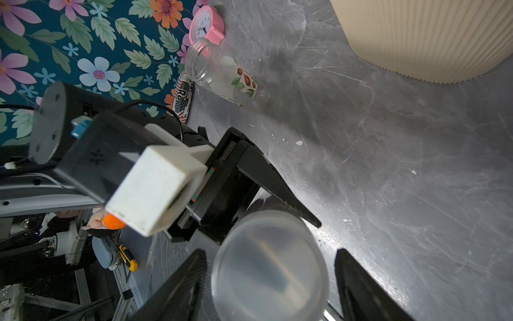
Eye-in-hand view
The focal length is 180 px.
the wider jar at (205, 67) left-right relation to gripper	left
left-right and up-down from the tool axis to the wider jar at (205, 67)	left: 94 mm; up: 80 mm
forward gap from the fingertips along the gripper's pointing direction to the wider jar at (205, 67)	243 mm
